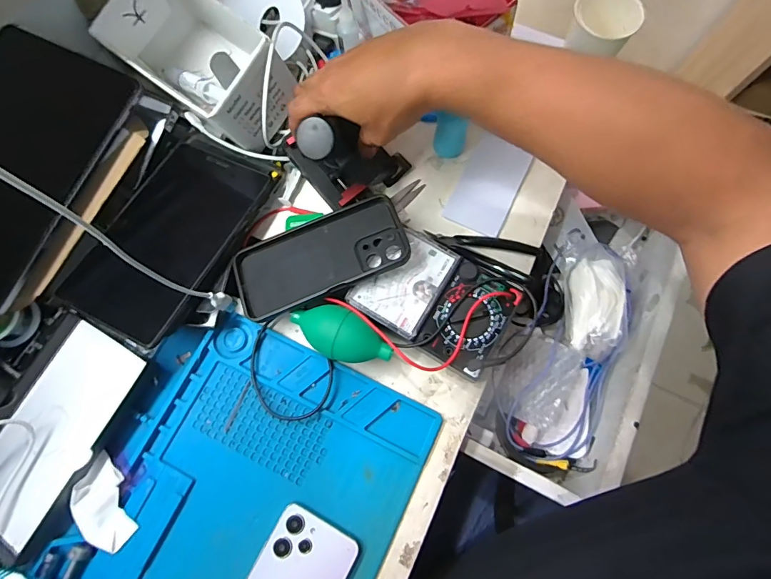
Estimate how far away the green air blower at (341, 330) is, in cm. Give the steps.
Opposite edges: (290, 315), (391, 356)
True size ≈ 10.7 cm
Apparent size = √((391 - 290)² + (356 - 315)²) = 109 px
Focal length ≈ 410 px
Distance from the camera = focal length · true size / apparent size = 410 · 10.7 / 109 = 40.2 cm
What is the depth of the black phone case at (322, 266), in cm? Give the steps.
Opposite edges: (238, 291), (403, 224)
True size ≈ 17.9 cm
Apparent size = √((403 - 238)² + (291 - 224)²) = 178 px
Distance from the camera = focal length · true size / apparent size = 410 · 17.9 / 178 = 41.2 cm
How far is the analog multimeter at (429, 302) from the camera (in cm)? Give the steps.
Opposite edges: (345, 294), (480, 372)
True size ≈ 15.6 cm
Apparent size = √((480 - 345)² + (372 - 294)²) = 156 px
Distance from the camera = focal length · true size / apparent size = 410 · 15.6 / 156 = 41.0 cm
